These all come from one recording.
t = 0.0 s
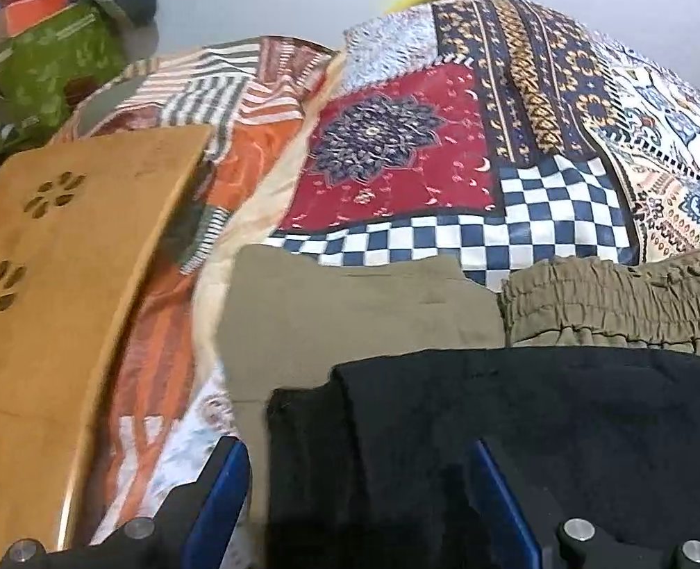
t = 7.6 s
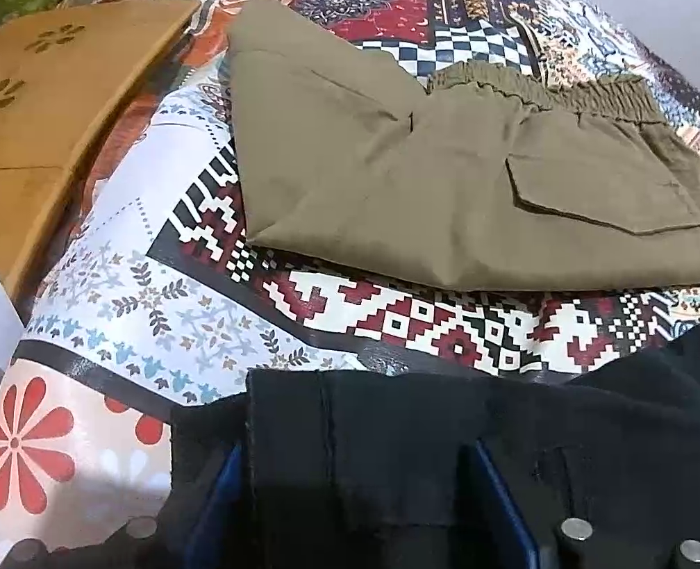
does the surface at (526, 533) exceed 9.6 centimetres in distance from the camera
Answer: no
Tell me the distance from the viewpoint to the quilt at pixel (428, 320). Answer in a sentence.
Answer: The depth is 16.5 centimetres.
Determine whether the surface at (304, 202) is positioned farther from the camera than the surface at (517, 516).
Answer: yes
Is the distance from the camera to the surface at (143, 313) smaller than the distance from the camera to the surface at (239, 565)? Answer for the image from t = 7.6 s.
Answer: no
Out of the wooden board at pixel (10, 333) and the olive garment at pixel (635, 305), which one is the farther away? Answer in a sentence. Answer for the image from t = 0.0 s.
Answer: The wooden board is more distant.
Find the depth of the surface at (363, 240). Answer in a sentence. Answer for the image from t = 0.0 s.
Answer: The camera is 27.4 centimetres from the surface at (363, 240).
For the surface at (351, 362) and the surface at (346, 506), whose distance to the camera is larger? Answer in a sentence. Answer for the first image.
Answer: The surface at (351, 362) sits farther back.
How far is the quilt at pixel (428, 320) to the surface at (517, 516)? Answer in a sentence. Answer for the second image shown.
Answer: It's about 10.1 centimetres.
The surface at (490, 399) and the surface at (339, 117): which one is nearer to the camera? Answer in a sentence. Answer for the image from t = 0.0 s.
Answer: The surface at (490, 399) is the nearer one.
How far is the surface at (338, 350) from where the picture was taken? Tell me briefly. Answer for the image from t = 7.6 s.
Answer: About 15.4 centimetres.
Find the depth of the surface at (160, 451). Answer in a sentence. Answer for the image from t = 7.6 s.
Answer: It's about 10.8 centimetres away.
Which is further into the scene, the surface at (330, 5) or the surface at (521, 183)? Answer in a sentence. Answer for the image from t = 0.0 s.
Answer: The surface at (330, 5) is further.
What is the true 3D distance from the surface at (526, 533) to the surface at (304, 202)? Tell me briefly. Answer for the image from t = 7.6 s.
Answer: roughly 13.5 centimetres
